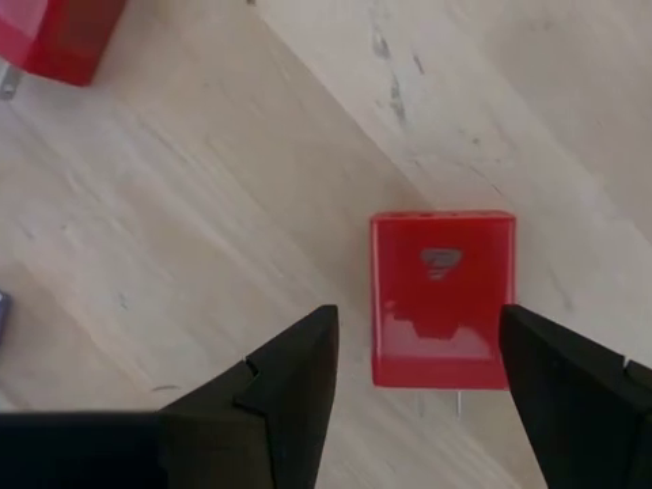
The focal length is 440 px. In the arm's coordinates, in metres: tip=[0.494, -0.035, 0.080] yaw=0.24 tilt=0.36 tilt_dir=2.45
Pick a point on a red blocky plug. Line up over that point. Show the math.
Red blocky plug: at (444, 299)
Going straight down, the gripper lands at: (429, 300)
Error right in the picture: about 0.004 m
Error up in the picture: about 0.001 m
Picture right, in the arm's axes = (cos(yaw), sin(yaw)) = (cos(0.24), sin(0.24)) = (0.971, 0.238)
Picture up, in the arm's axes = (-sin(yaw), cos(yaw)) = (-0.238, 0.971)
Move = error right * picture right + error up * picture up = 0.004 * (0.971, 0.238) + 0.001 * (-0.238, 0.971) = (0.004, 0.002) m
Goal = tip + move = (0.494, -0.035) + (0.004, 0.002) = (0.498, -0.033) m
Distance to move = sqrt(0.004^2 + 0.002^2) = 0.004 m
Lined up before the move (within 0.02 m)? 0.004 < 0.02, so yes
